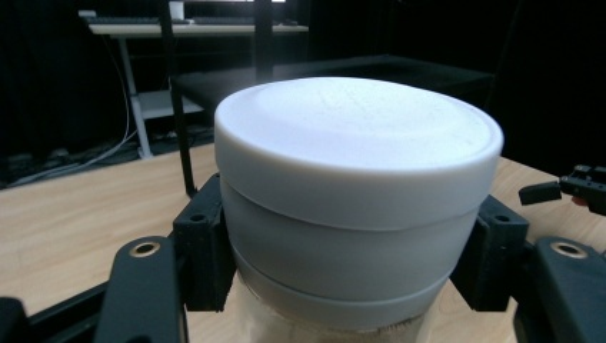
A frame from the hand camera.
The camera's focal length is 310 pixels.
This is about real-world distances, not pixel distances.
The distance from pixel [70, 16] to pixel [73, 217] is 1.57 metres.
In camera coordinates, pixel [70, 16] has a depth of 1.42 metres.
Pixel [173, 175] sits 0.43 metres from the camera.
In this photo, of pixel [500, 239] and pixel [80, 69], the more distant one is pixel [80, 69].
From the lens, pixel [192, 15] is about 1.64 metres away.
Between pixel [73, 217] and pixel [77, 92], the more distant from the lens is pixel [77, 92].
